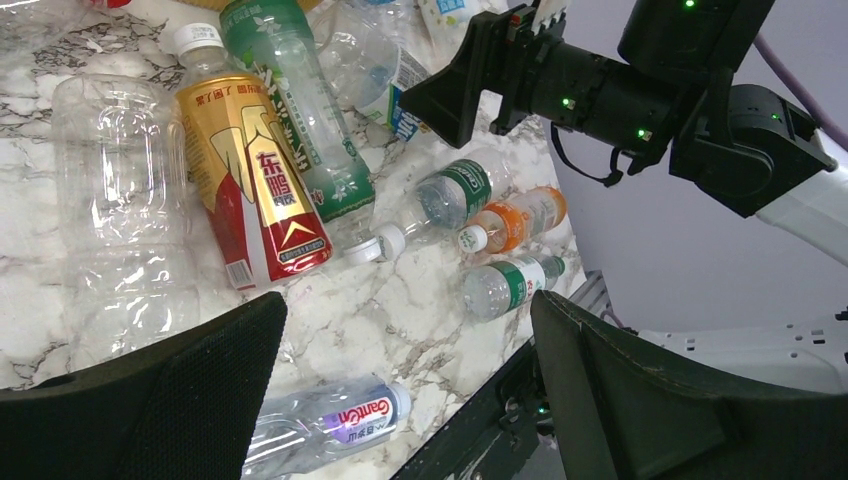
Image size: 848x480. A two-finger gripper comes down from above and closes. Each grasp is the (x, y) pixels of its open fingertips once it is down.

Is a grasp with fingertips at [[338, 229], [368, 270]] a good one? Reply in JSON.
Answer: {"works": true}

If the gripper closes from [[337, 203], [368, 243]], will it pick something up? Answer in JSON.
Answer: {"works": false, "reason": "slips"}

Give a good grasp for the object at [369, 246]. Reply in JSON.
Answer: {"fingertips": [[337, 238], [360, 272]]}

